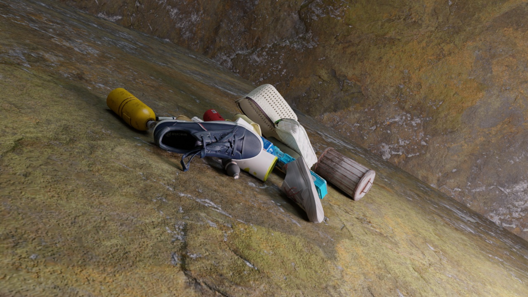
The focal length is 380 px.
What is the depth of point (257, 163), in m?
1.084
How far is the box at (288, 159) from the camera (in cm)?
124.5
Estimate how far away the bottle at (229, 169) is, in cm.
104.4
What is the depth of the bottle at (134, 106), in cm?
104.1
